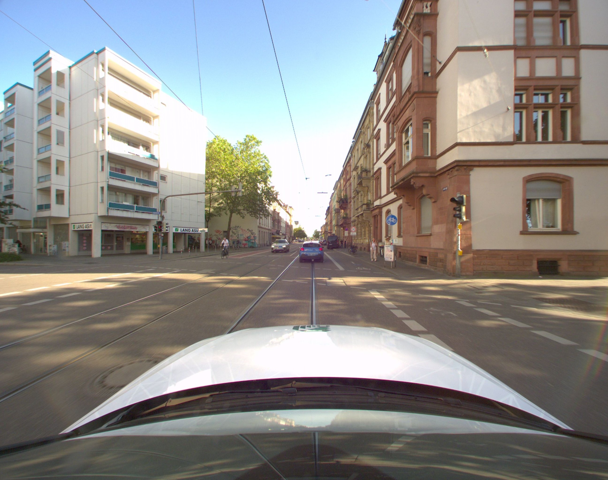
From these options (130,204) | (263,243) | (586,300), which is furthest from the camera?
(263,243)

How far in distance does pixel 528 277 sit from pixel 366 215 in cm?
1658

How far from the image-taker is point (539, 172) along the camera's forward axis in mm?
9723

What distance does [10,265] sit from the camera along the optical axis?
15.8 m

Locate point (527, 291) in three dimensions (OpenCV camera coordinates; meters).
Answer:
(6.63, 1.57, 6.89)

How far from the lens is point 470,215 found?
9.72 metres

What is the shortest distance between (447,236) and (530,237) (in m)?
3.33

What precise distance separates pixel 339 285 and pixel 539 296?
5.58 meters

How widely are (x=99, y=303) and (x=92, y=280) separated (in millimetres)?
4324

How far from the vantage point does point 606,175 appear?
31.6 ft

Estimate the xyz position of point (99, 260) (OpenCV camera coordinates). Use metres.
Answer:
(-17.08, 1.73, 18.63)

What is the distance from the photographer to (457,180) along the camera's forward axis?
9.80m

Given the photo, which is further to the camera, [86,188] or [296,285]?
[86,188]

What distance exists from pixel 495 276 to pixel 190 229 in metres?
30.5

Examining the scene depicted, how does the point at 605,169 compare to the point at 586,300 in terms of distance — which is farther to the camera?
the point at 605,169

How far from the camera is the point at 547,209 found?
1035 cm

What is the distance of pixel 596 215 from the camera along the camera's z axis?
9656 mm

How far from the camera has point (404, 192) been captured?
13858 mm

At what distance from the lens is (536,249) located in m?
9.66

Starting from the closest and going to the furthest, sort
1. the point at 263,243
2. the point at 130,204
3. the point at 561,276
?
the point at 561,276 → the point at 130,204 → the point at 263,243

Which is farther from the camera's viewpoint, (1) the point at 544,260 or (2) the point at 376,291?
(1) the point at 544,260

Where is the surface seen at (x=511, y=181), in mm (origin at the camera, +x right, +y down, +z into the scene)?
(8699, -2393, 9740)

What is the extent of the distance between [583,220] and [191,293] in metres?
15.5
